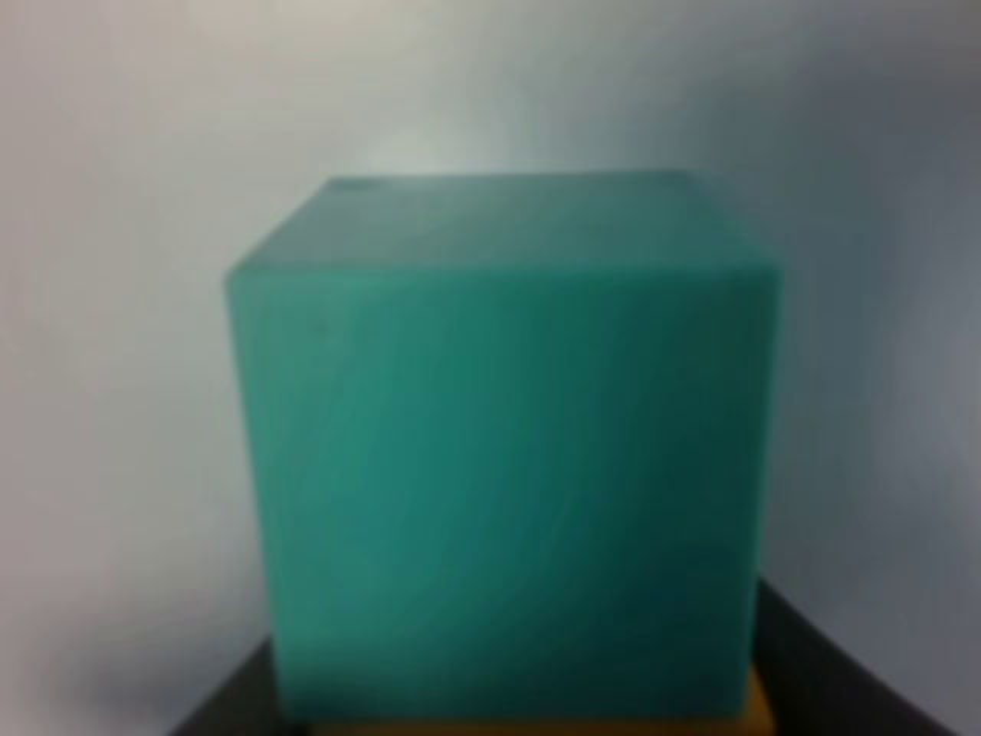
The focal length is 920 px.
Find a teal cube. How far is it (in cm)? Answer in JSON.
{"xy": [505, 443], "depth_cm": 7.0}
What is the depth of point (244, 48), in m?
0.094
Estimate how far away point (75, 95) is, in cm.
9.5
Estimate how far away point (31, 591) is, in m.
0.115
